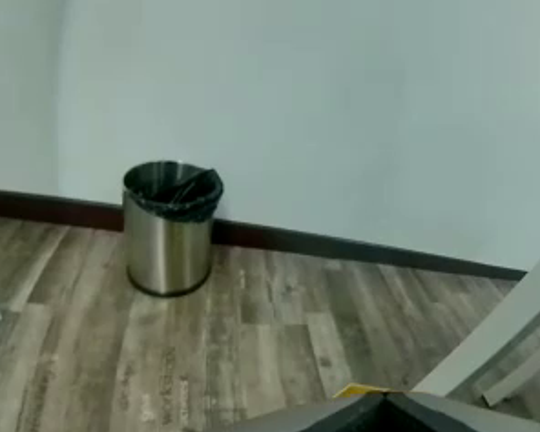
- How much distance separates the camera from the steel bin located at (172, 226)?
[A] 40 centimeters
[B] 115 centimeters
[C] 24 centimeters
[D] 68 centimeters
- [D] 68 centimeters
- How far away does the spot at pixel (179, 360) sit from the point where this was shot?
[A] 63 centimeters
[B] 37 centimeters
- [A] 63 centimeters
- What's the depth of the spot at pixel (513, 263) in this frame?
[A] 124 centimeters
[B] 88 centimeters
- [A] 124 centimeters
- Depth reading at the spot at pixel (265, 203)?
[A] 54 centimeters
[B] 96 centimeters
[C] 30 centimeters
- [B] 96 centimeters
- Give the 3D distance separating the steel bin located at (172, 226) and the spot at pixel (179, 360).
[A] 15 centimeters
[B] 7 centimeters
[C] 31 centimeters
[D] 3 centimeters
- [C] 31 centimeters
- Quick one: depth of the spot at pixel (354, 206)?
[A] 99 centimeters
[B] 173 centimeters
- [A] 99 centimeters
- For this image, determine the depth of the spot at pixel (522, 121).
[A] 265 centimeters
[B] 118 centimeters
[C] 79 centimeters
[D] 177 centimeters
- [C] 79 centimeters
